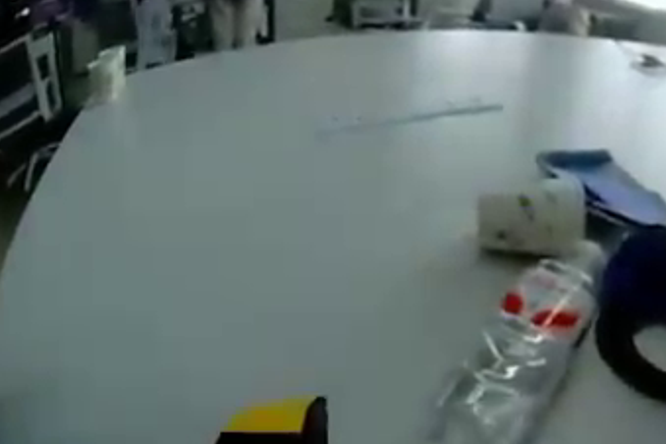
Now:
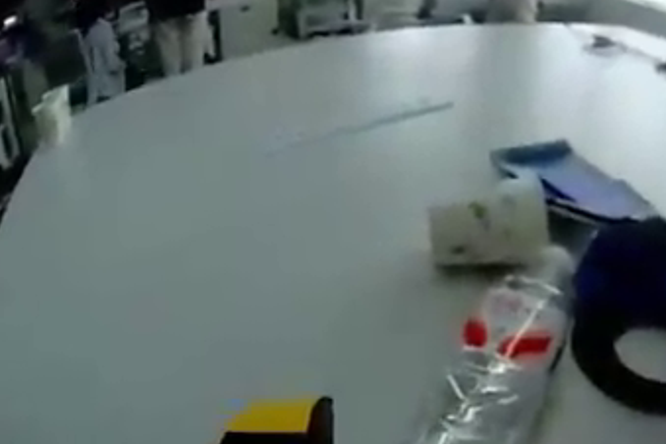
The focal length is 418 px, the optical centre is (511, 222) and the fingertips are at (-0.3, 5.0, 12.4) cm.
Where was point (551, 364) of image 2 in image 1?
[576, 341]
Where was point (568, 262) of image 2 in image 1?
[601, 256]
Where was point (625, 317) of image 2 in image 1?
[646, 314]
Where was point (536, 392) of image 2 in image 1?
[561, 362]
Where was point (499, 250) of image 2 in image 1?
[539, 240]
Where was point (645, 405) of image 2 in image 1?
[659, 394]
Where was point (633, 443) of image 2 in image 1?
[645, 425]
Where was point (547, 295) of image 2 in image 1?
[579, 281]
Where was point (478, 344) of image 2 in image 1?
[515, 312]
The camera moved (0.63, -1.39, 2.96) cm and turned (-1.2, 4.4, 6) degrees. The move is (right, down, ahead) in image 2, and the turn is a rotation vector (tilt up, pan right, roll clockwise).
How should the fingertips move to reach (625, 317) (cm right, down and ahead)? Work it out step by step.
In image 1: (646, 314)
Lens distortion: small
With the camera's turn undone = (646, 314) rotated by (1.2, -4.4, -6) degrees = (619, 290)
Disparity in y = 290 - 317 = -27 px
Pixels from centre = 290 - 222 = 68 px
Depth = (focal length · move down - pixels from centre · move ahead) / disparity = (418 · (-1.39) - 68 · 2.96) / (-27) = (-581.02 - 201.28) / (-27) = -782.3 / (-27) = 29.0 cm
Right of the camera ≈ 8.3 cm
Down from the camera ≈ 6.9 cm
From the fingertips = (right, down, depth) - fingertips = (8.3, 6.9, 29.0) - (-0.3, 5.0, 12.4) = (8.6, 1.9, 16.6) cm
Would closing now pinch that exact spot? no
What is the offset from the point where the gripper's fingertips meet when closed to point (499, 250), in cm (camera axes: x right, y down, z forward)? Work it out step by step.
In image 1: (539, 240)
Lens distortion: small
With the camera's turn undone = (539, 240) rotated by (1.2, -4.4, -6) degrees = (508, 230)
Disparity in y = 230 - 250 = -20 px
Pixels from centre = 230 - 222 = 8 px
Depth = (focal length · move down - pixels from centre · move ahead) / disparity = (418 · (-1.39) - 8 · 2.96) / (-20) = (-581.02 - 23.68) / (-20) = -604.7 / (-20) = 30.2 cm
Right of the camera = (x - centre x) · depth / focal length = (499 - 511) · 30.2 / 418 = -0.9 cm
Down from the camera = (y - centre y) · depth / focal length = (250 - 222) · 30.2 / 418 = 2.0 cm
From the fingertips = (right, down, depth) - fingertips = (-0.9, 2.0, 30.2) - (-0.3, 5.0, 12.4) = (-0.6, -3.0, 17.8) cm
Would closing now pinch that exact spot? no
